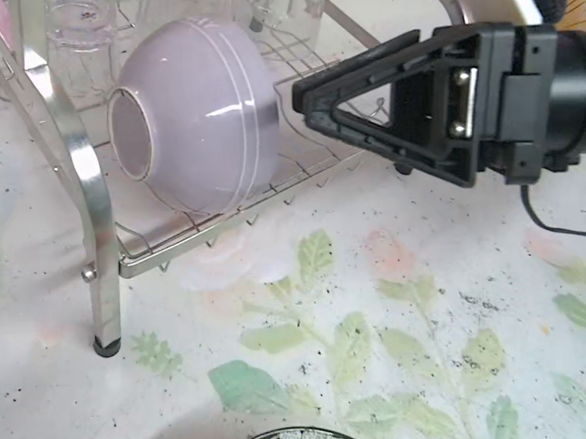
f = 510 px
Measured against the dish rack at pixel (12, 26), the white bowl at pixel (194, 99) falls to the right in the image.
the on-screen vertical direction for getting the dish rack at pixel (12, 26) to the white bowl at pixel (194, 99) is down
